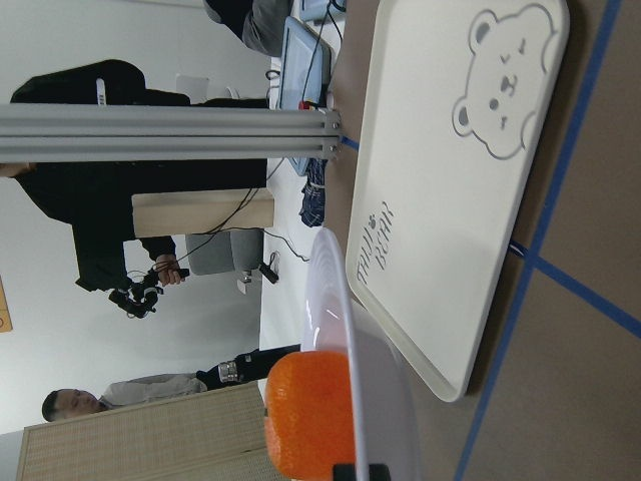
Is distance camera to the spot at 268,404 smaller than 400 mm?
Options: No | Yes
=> Yes
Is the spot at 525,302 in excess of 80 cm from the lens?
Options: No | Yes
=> No
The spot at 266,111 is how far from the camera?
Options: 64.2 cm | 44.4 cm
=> 64.2 cm
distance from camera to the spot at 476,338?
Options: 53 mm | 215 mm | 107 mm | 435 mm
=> 435 mm
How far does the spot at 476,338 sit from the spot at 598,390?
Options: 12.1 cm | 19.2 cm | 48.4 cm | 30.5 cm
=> 12.1 cm
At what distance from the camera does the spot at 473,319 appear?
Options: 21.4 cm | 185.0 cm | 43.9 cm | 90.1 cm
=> 43.9 cm
